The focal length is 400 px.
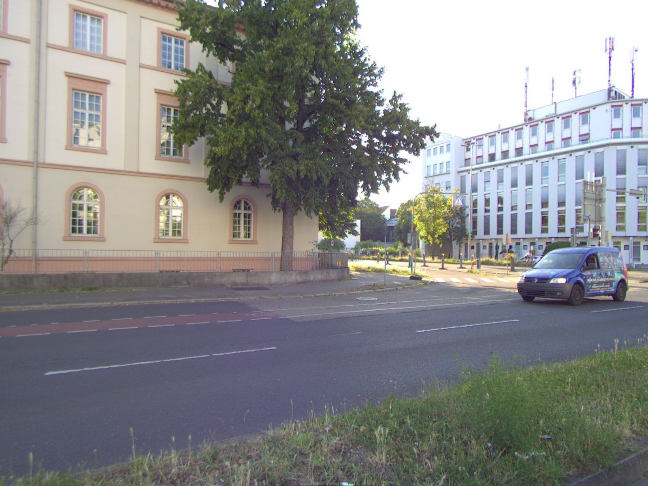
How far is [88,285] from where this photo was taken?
1413cm

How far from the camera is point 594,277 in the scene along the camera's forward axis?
41.7 feet

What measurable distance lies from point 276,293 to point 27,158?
12.0 metres

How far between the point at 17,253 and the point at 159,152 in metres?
7.09

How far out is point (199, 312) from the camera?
969 centimetres

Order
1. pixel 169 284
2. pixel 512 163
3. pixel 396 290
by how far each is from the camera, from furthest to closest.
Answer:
pixel 512 163 > pixel 396 290 > pixel 169 284

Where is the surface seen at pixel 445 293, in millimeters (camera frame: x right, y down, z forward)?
(4679, 1869, 15276)

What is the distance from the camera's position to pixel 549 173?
58557mm

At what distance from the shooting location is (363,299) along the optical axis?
1324 centimetres

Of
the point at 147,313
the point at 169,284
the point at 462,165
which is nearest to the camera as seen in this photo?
the point at 147,313

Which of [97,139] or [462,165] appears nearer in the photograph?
[97,139]

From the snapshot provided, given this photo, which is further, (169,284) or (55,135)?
(55,135)

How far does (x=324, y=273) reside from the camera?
1959 cm

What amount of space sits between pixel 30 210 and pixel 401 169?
52.3 ft

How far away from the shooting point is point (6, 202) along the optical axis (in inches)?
646

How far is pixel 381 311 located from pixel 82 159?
49.8 feet

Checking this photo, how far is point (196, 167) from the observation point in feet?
65.7

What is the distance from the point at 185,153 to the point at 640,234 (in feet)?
194

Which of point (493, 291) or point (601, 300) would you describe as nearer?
point (601, 300)

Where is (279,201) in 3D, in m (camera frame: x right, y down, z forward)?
(-2.07, -1.85, 18.77)

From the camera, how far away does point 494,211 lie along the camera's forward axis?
6561 centimetres

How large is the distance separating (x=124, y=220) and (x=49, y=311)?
9.05 metres

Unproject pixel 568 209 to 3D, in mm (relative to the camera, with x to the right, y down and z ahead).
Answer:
(34899, -4650, 56327)
